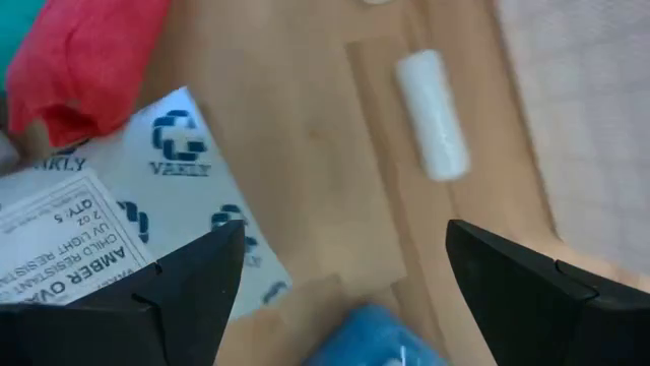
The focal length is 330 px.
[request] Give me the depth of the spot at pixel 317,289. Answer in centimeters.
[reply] 21.0 centimeters
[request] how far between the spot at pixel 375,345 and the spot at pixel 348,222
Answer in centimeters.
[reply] 7.2 centimeters
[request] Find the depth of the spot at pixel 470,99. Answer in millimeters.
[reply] 226 millimeters
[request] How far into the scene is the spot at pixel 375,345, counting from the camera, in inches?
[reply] 7.0 inches
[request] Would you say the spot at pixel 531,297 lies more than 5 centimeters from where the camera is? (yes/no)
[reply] yes
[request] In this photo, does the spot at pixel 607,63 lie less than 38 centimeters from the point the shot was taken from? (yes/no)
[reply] yes
